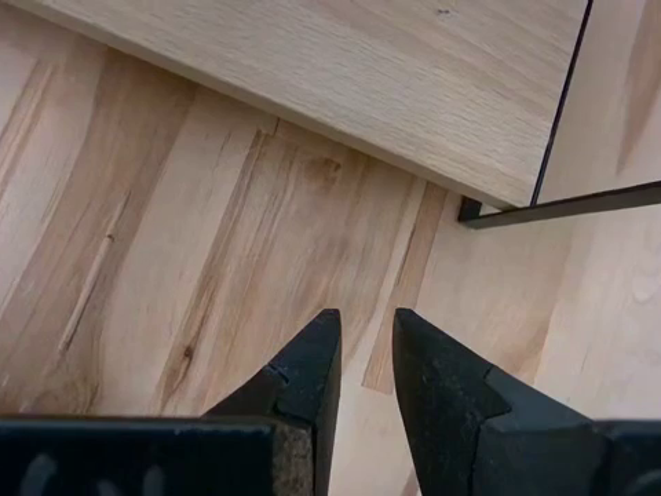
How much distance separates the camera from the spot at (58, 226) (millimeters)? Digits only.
191
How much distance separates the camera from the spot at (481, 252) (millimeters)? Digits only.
228
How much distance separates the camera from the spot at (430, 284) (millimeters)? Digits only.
221
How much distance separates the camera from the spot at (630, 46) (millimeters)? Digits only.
257
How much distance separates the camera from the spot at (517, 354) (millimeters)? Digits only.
227
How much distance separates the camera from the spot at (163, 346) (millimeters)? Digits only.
195
